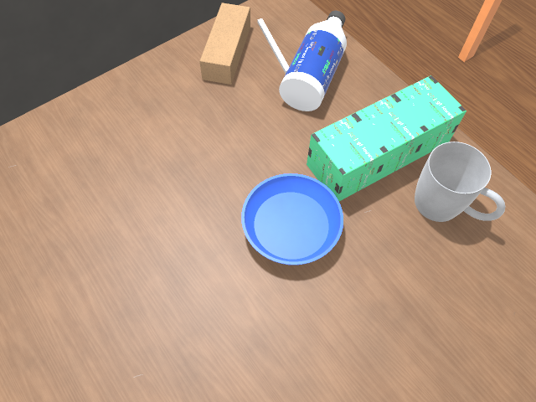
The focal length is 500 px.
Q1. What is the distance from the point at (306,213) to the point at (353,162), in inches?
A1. 3.9

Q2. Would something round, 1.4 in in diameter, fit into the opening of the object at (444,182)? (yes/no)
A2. yes

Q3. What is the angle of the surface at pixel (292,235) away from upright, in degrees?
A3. 90

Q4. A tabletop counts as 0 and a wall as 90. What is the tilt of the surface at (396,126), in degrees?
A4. 0

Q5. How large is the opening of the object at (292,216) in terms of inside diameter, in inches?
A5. 5.2

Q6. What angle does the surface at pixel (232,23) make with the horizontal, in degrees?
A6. 0

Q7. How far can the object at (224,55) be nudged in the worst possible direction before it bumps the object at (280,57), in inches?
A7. 0.6

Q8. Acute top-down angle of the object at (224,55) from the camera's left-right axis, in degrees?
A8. 78

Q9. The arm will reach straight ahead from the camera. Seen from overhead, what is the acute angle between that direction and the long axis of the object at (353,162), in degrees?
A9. 58

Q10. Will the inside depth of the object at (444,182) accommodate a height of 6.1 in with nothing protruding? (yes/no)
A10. no

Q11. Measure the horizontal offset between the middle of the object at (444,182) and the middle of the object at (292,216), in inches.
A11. 8.6

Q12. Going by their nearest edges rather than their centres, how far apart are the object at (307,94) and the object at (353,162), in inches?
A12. 2.7

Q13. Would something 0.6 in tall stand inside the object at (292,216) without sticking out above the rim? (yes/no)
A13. yes

